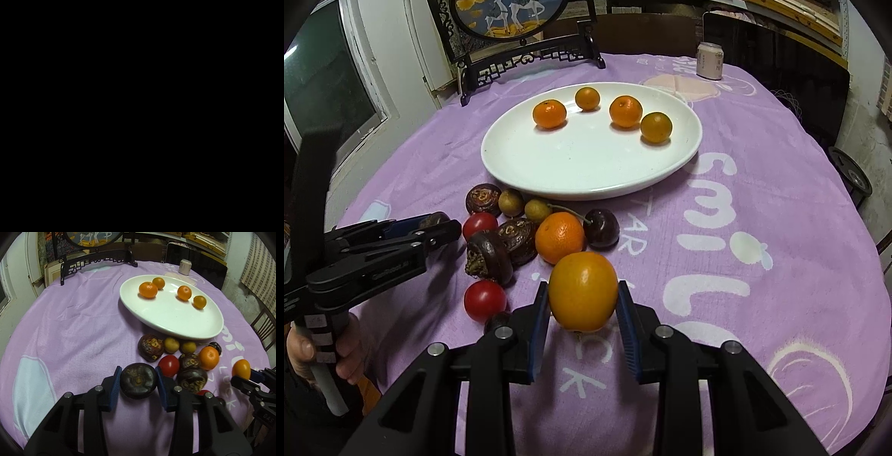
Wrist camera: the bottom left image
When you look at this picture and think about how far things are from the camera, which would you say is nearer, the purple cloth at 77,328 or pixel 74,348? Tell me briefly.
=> Out of the purple cloth at 77,328 and pixel 74,348, closest to the camera is pixel 74,348.
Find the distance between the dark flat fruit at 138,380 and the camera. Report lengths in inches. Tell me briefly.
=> Along the camera's viewing axis, the dark flat fruit at 138,380 is 4.0 in out.
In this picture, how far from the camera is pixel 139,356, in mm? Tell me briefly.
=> In this image, the depth of pixel 139,356 is roughly 155 mm.
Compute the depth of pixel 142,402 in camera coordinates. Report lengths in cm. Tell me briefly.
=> The z-distance from the camera to pixel 142,402 is 11.7 cm.
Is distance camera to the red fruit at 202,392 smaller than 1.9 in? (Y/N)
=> N.
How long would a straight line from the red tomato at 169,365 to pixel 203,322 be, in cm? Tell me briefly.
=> distance from the red tomato at 169,365 to pixel 203,322 is roughly 15.9 cm
